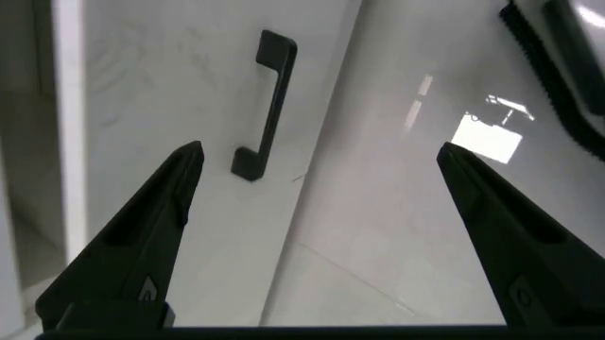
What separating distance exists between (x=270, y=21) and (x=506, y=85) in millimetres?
411

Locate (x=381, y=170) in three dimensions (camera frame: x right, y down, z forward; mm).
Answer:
(158, -15, 621)

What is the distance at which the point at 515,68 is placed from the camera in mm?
479

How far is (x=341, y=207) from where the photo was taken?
0.684 m

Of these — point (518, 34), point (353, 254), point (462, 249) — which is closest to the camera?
point (518, 34)

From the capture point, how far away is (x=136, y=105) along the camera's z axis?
8.19 inches

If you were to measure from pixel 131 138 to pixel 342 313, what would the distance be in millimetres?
680

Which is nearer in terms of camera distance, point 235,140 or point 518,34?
point 235,140

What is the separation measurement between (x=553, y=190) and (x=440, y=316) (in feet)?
1.069

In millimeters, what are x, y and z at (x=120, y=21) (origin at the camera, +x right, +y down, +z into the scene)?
(-108, -93, 179)

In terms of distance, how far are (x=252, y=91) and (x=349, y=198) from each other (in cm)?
41.8

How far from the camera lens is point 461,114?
529 mm

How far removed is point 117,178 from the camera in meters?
0.217

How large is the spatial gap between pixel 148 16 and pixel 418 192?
1.749 ft

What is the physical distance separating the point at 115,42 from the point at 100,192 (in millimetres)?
100

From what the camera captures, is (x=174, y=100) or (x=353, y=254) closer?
(x=174, y=100)

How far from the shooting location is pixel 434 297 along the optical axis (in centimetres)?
63.5

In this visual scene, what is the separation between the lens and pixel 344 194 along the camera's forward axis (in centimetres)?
67.4

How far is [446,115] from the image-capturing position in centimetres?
54.0

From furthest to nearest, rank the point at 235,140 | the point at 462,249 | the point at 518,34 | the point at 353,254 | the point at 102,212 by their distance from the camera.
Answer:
the point at 353,254, the point at 462,249, the point at 518,34, the point at 235,140, the point at 102,212

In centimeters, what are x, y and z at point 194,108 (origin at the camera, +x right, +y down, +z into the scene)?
(-9.0, -5.7, 25.1)

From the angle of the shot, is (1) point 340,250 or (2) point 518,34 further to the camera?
(1) point 340,250

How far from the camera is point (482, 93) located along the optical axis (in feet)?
1.664
